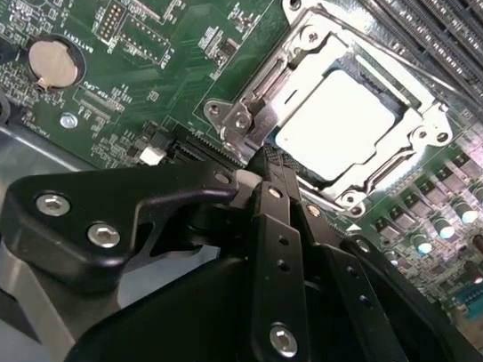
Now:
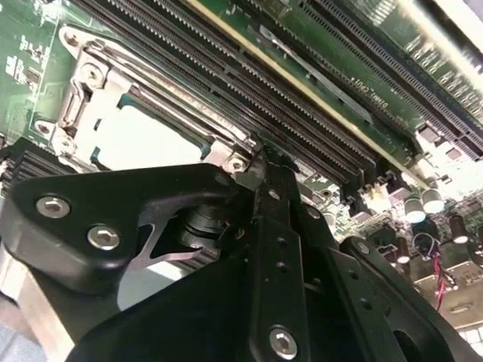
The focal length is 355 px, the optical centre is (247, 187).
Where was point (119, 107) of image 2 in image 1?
[324, 75]
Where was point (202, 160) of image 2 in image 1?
[392, 130]
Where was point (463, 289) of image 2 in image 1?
out of view
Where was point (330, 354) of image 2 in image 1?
on the gripper
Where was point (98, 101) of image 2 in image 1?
[304, 69]
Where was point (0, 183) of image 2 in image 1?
hidden
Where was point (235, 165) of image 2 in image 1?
[420, 135]
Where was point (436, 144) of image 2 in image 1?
out of view
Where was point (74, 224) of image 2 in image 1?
on the gripper
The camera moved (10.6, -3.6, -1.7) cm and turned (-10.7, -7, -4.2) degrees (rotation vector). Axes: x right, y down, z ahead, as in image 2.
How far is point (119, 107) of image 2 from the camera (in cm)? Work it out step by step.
In image 1: (324, 75)
Lens distortion: small
With the camera's turn undone = (324, 75) rotated by (10.7, 7, 4.2) degrees = (391, -1)
Shift in x = 391 − 119 = 272 px
Pixels from centre = 391 − 247 = 144 px
Depth = (focal length × move right − pixels from centre × move ahead) / shift = (355 × 10.6 − 144 × (-1.7)) / 272 = (3763 − (-244.8)) / 272 = 4007.8 / 272 = 14.7 cm
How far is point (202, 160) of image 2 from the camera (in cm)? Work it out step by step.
In image 1: (392, 130)
Lens distortion: small
With the camera's turn undone = (392, 130) rotated by (10.7, 7, 4.2) degrees = (461, 67)
Shift in x = 461 − 202 = 259 px
Pixels from centre = 461 − 247 = 214 px
Depth = (focal length × move right − pixels from centre × move ahead) / shift = (355 × 10.6 − 214 × (-1.7)) / 259 = (3763 − (-363.8)) / 259 = 4126.8 / 259 = 15.9 cm
